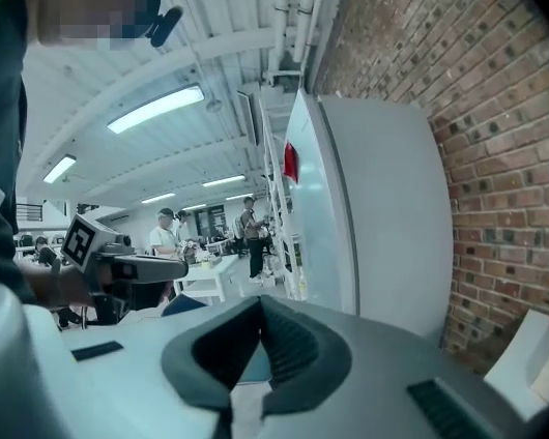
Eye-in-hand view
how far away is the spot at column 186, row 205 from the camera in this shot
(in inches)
It's 157.9 in away.
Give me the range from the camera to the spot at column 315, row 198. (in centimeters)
49.9 cm, roughly.
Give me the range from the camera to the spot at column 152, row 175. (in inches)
Depth: 113.2 in.
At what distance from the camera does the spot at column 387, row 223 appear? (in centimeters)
41.1 cm from the camera.
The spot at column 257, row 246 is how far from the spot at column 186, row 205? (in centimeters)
248.1 cm
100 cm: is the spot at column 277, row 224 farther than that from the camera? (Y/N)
Y.
